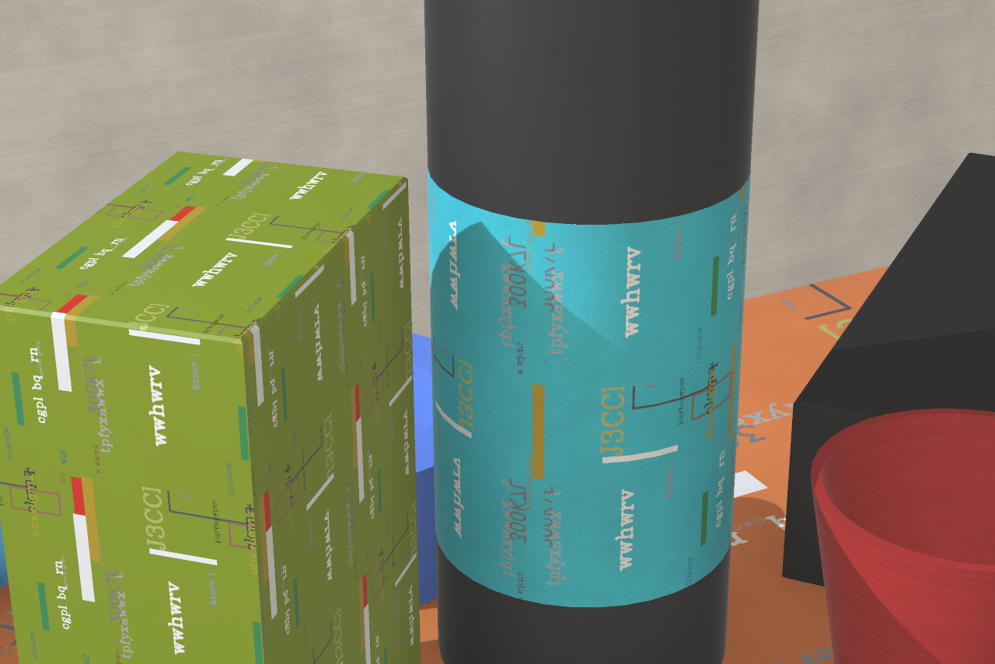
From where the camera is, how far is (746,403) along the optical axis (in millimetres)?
753

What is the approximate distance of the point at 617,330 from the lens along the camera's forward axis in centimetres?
52.0

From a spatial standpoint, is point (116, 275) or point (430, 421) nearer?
point (116, 275)

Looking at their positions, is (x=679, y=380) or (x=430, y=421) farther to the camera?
(x=430, y=421)

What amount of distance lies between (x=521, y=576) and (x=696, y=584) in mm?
51

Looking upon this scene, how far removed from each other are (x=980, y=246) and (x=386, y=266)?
302 mm

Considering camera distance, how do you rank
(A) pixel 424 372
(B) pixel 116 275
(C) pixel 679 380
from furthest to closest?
(A) pixel 424 372
(C) pixel 679 380
(B) pixel 116 275

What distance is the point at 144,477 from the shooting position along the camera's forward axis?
0.445 m

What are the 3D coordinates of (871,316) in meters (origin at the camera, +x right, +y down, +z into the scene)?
(0.125, -0.005, 0.671)

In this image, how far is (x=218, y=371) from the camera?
42.6 cm

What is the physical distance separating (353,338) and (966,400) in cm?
22.3

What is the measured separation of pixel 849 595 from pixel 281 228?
183 mm

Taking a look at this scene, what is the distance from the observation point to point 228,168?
1.686 feet

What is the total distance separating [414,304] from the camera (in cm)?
111.9

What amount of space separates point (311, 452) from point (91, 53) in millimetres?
553

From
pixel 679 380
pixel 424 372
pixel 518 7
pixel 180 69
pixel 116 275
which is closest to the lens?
pixel 116 275

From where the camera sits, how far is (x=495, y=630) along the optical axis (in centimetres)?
57.0

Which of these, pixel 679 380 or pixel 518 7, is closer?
pixel 518 7

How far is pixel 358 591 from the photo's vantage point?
513mm

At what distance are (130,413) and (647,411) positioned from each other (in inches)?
6.01

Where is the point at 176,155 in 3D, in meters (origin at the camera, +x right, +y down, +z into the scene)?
(-0.084, -0.046, 0.523)

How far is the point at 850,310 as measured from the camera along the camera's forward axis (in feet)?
2.713

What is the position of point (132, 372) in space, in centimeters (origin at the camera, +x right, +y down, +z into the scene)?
(-7.9, 0.9, 43.4)
